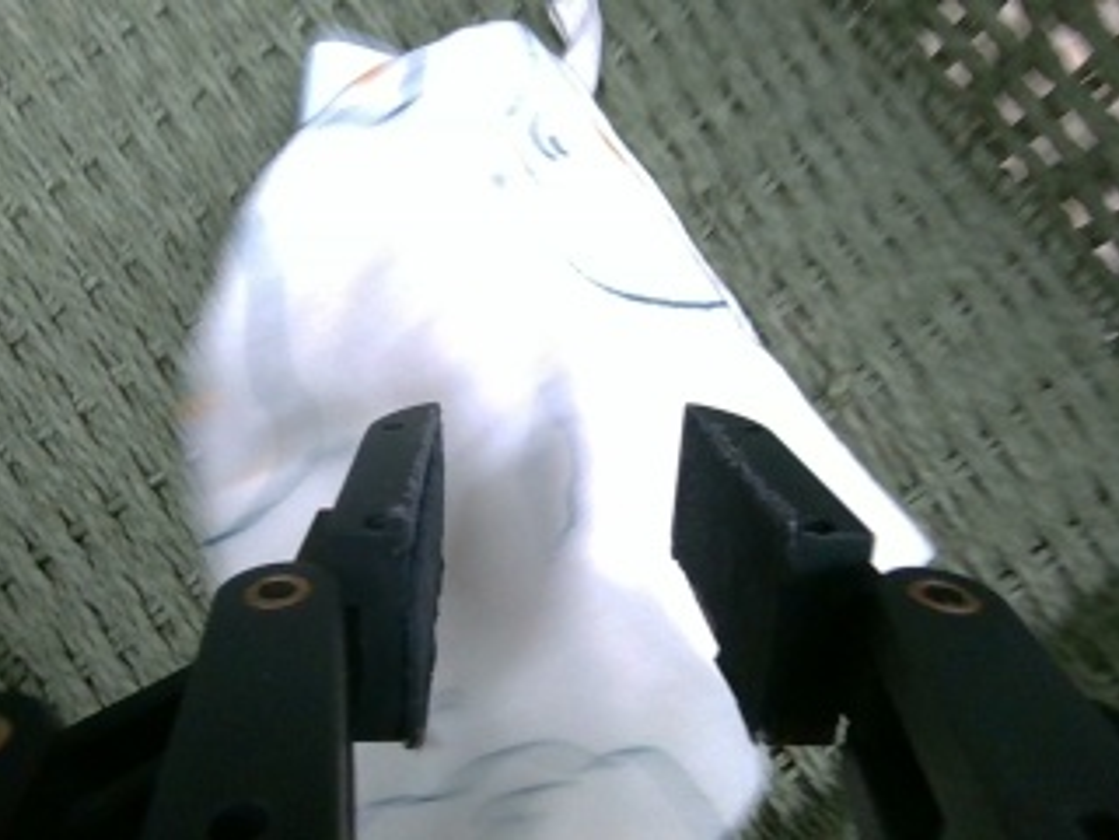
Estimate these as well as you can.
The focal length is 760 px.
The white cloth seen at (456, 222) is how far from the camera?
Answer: around 17.2 cm
